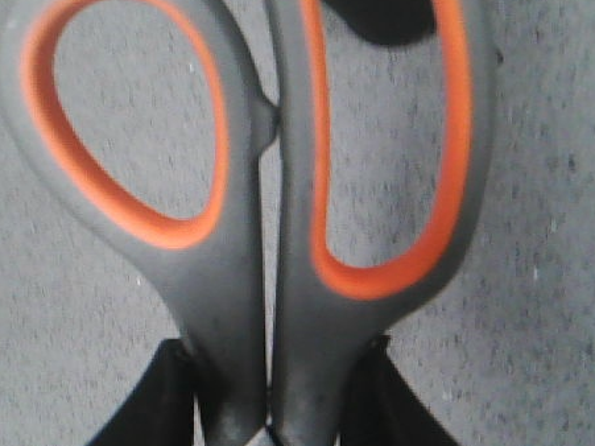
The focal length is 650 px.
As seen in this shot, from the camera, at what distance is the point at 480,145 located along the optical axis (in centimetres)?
10.2

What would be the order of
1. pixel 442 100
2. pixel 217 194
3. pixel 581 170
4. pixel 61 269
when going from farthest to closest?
1. pixel 61 269
2. pixel 442 100
3. pixel 581 170
4. pixel 217 194

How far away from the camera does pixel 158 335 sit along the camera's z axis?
43.9 centimetres

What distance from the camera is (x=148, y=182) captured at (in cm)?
45.2

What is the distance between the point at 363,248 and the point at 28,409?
0.302 meters

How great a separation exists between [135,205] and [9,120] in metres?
0.023

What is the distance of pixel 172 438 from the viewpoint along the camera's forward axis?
3.28 inches

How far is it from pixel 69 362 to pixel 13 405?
0.070 m

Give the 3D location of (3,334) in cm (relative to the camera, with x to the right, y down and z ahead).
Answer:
(-23.5, 8.9, 51.7)

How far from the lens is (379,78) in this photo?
0.370 meters

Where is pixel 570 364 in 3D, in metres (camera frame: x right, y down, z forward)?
(0.128, 0.066, 0.314)

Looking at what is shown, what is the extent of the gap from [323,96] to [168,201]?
356 millimetres

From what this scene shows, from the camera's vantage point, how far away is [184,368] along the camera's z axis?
102 millimetres

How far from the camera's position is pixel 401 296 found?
4.30 inches

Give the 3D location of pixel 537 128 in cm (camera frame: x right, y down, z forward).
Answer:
(11.8, -4.7, 32.7)

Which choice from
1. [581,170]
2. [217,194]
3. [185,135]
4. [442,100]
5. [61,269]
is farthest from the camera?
[61,269]

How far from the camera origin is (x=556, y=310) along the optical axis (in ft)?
1.043

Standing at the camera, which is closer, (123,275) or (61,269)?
(123,275)

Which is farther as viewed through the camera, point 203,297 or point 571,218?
point 571,218

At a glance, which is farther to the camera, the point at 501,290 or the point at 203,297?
the point at 501,290

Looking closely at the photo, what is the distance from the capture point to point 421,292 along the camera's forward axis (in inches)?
4.33

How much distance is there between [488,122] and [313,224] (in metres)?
0.031

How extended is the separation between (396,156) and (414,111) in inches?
1.03
